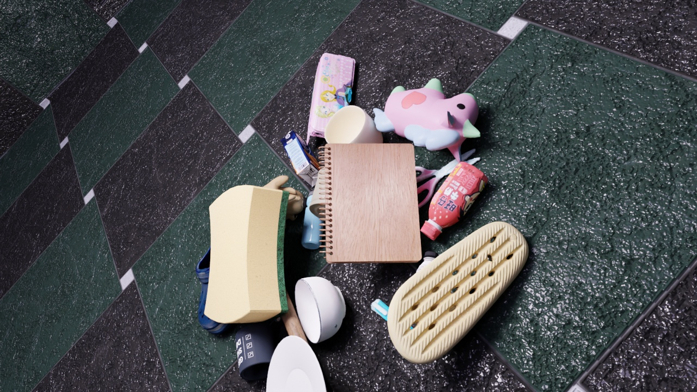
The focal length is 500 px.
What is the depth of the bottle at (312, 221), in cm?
102.2
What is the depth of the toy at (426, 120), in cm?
92.9
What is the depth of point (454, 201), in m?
0.815
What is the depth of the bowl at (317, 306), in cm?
87.7
